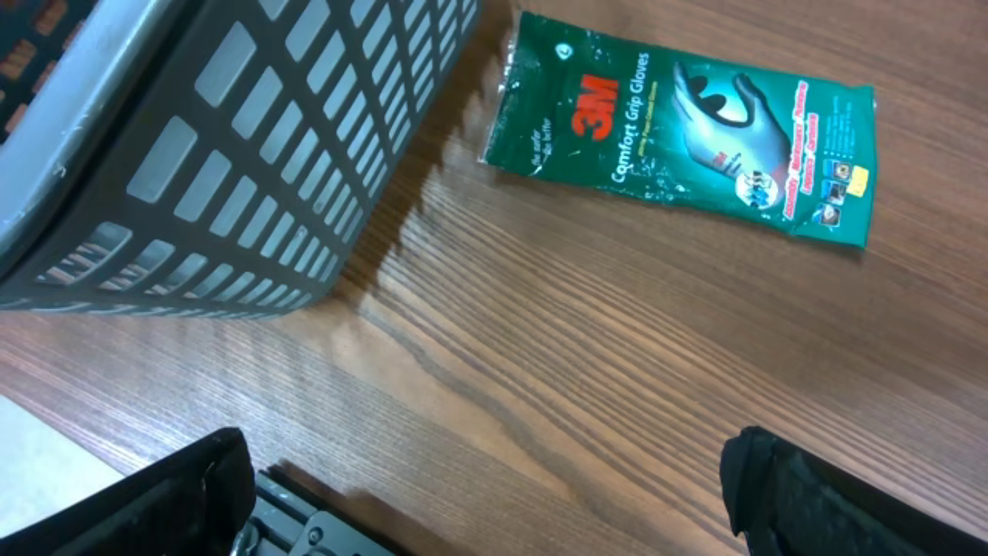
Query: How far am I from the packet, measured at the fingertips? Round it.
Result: 35cm.
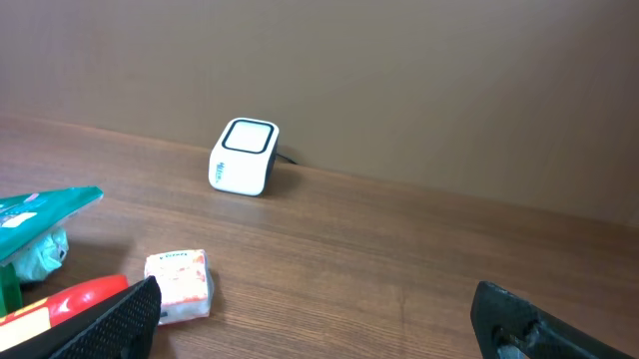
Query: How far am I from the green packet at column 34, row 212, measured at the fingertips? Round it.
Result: 32cm.
